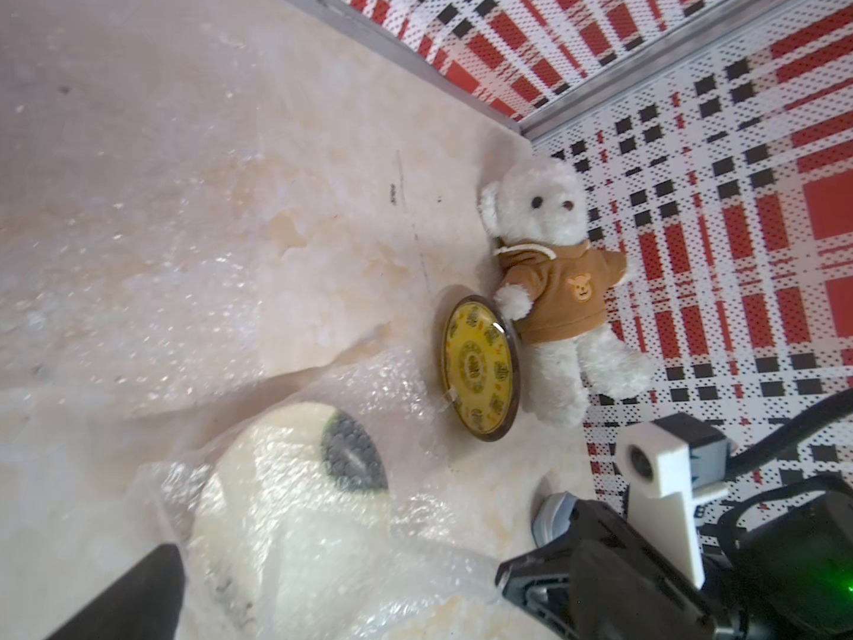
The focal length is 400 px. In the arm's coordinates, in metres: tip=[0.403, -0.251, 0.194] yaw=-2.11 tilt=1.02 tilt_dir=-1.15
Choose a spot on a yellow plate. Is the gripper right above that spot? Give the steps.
Yellow plate: at (478, 347)
Where the gripper would land: (156, 516)
Error right in the image ≈ 0.314 m
Error up in the image ≈ 0.149 m
Image right, in the arm's axes = (cos(yaw), sin(yaw)) = (cos(-2.11), sin(-2.11)) = (-0.513, -0.858)
Image up, in the arm's axes = (-sin(yaw), cos(yaw)) = (0.858, -0.513)
Move = error right × image right + error up × image up = 0.314 × (-0.513, -0.858) + 0.149 × (0.858, -0.513) = (-0.033, -0.346) m
Target = tip + move = (0.403, -0.251) + (-0.033, -0.346) = (0.370, -0.597) m
Distance to move = √((-0.033)² + (-0.346)²) = 0.348 m
Lined up (within 0.02 m)? 0.348 ≥ 0.02, so no
